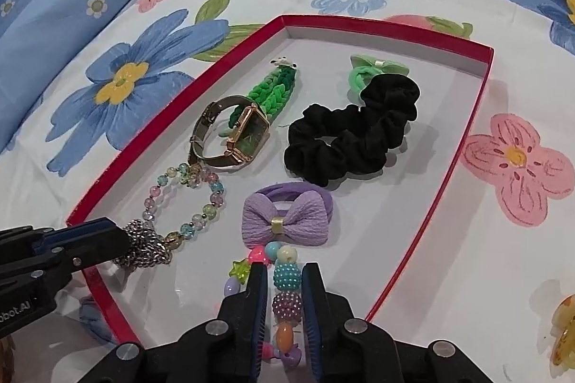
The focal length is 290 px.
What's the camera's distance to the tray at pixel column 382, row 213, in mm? Around 147mm
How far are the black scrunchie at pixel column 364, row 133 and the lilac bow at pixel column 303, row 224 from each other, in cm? Around 6.4cm
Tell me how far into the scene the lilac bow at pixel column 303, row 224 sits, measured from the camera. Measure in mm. Around 145mm
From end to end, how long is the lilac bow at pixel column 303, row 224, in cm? Around 4.9cm
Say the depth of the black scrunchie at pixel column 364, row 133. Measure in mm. Around 162mm
